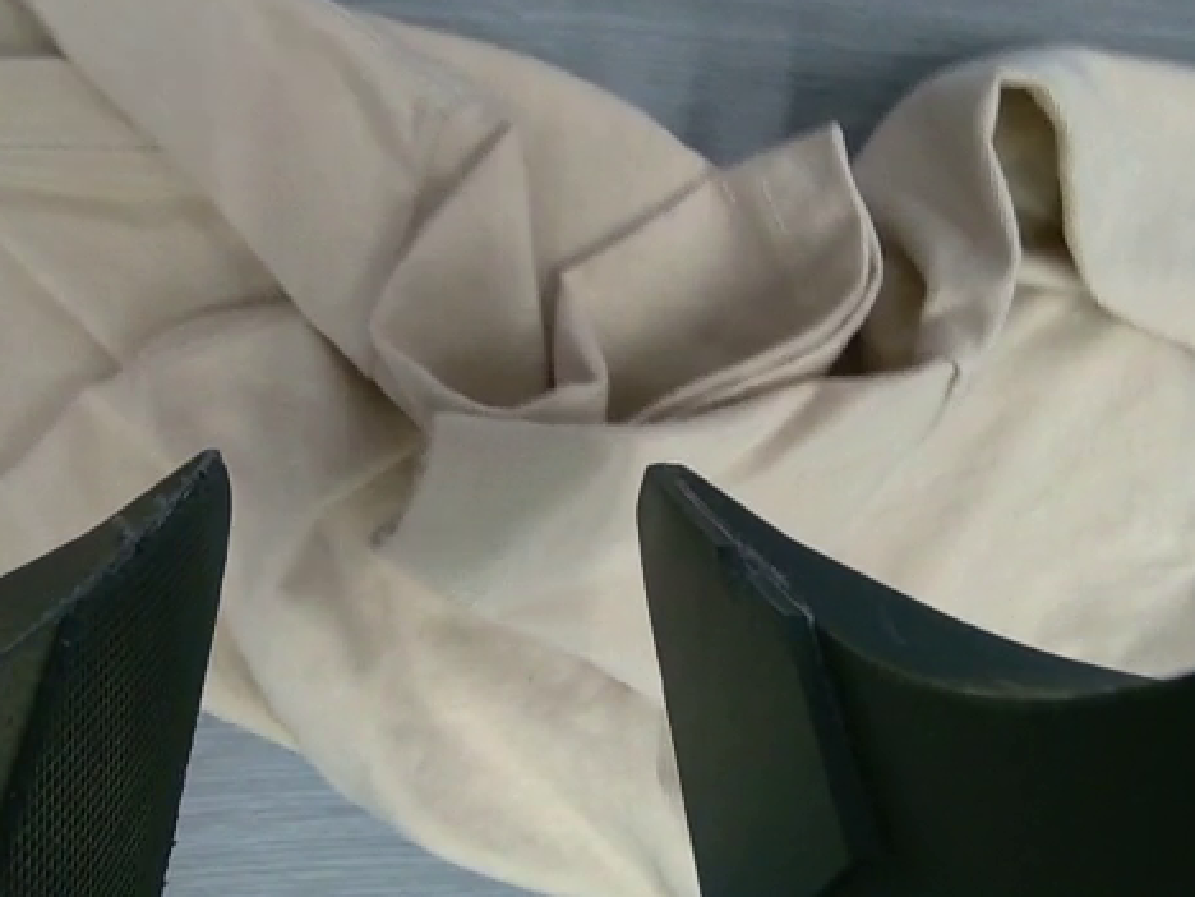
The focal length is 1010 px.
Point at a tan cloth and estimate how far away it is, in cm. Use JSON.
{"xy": [374, 259], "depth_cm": 20.9}
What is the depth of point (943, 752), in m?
0.061
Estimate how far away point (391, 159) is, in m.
0.207
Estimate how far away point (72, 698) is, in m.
0.086
